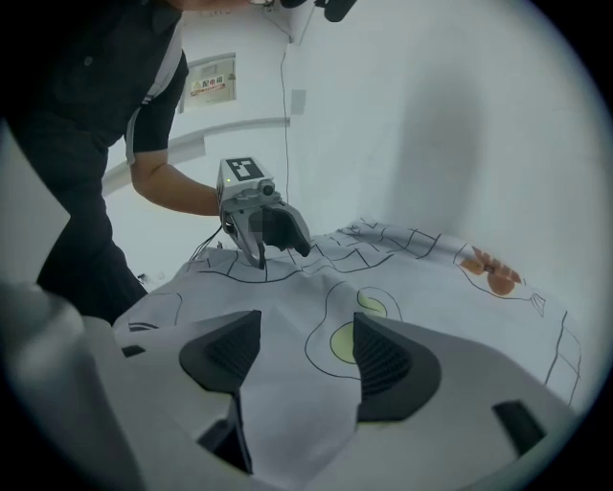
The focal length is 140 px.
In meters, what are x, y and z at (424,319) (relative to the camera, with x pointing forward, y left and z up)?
(0.134, -0.143, -0.092)

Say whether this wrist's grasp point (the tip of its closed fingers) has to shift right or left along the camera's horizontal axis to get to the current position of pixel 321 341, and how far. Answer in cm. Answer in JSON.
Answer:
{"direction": "right", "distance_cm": 2.3}

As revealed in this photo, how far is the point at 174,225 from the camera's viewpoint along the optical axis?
40.80 inches

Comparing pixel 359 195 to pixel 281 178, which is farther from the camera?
pixel 281 178

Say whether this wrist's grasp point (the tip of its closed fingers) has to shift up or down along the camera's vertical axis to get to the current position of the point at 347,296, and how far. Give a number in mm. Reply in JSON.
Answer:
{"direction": "down", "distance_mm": 22}

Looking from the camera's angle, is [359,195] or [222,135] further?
[222,135]

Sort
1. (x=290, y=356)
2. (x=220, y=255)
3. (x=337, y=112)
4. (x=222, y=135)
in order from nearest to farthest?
(x=290, y=356) < (x=220, y=255) < (x=337, y=112) < (x=222, y=135)

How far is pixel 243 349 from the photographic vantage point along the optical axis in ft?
0.216

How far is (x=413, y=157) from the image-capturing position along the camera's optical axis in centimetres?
29.3

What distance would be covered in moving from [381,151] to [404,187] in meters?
0.146

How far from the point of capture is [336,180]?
67.0 cm

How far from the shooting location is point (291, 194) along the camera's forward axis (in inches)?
43.65

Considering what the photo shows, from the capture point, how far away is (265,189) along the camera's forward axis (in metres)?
0.232

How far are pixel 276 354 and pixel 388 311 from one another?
14.3 centimetres

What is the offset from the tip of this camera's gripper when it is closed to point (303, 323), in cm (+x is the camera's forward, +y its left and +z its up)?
(5.8, -0.3, -4.5)

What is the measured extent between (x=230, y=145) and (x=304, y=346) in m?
1.252

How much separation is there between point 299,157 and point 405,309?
116.6cm

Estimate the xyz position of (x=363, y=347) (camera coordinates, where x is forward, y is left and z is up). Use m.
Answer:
(0.076, -0.035, -0.065)

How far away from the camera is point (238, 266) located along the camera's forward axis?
0.282 metres

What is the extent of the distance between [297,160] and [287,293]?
1094 mm

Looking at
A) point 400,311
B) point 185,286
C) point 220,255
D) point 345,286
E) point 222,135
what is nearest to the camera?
point 400,311

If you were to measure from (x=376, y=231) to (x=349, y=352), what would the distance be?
0.318 meters

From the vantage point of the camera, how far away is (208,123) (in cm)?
74.3

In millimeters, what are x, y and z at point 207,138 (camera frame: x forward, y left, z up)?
(812, 740, 785)

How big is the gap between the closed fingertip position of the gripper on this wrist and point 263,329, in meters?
0.088

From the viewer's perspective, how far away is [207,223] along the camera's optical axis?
111.5cm

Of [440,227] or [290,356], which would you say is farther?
[440,227]
